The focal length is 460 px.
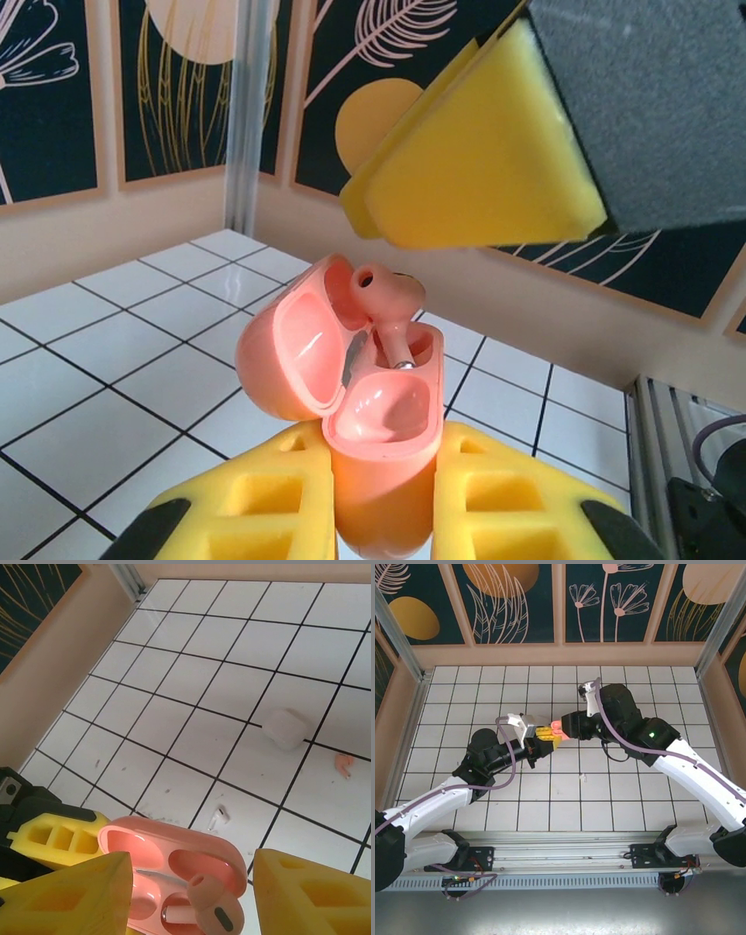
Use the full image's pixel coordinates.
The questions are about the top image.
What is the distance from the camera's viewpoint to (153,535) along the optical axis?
2.18 inches

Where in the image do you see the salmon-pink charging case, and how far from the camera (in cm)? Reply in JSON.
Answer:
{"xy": [385, 402], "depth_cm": 9.3}

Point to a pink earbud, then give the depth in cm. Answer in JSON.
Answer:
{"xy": [391, 305], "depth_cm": 10.5}

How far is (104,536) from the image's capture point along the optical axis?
328 mm

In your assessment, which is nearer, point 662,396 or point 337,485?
point 337,485

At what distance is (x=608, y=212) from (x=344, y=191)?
71 millimetres

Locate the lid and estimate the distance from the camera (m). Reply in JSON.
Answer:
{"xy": [286, 344], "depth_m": 0.078}

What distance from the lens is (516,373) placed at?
0.620 meters

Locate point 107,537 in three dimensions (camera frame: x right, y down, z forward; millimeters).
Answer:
(-189, 183, 328)

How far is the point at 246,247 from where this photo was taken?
79.2 centimetres

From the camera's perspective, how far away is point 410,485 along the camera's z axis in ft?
0.245

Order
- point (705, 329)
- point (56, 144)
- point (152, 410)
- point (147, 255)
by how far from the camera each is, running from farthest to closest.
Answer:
point (147, 255) > point (705, 329) > point (56, 144) > point (152, 410)

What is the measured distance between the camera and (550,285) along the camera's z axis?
2.278 feet

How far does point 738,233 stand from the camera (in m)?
0.575

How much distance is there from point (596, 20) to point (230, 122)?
2.661 ft

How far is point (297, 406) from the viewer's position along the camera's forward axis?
0.075 m

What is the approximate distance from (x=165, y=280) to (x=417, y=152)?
0.642 m

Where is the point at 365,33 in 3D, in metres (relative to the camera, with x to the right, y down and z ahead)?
(-0.008, -0.372, 0.684)

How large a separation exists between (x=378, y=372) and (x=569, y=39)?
0.067 m

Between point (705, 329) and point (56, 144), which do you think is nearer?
point (56, 144)
